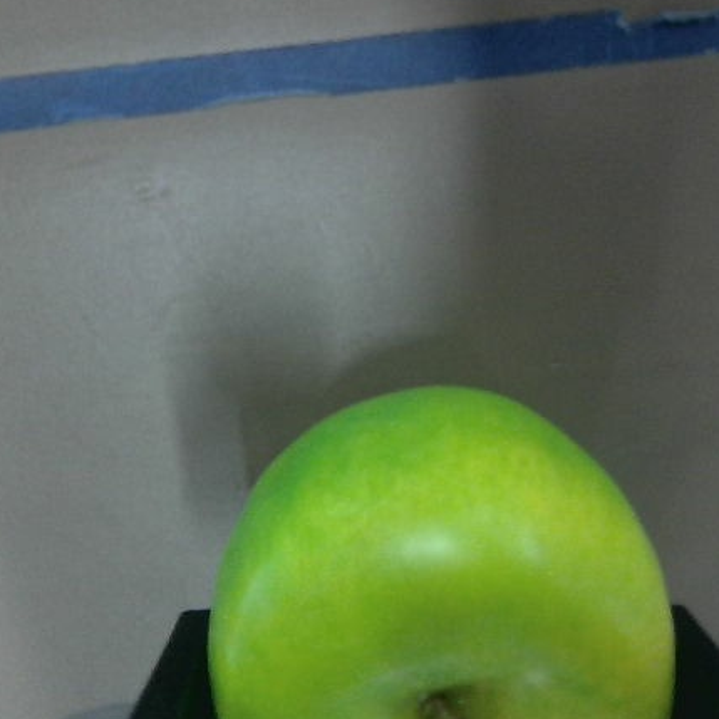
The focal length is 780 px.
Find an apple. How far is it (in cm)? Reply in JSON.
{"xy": [439, 584], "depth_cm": 11.2}
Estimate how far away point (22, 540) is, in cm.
18.2
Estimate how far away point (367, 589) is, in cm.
11.2
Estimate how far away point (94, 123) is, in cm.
15.4
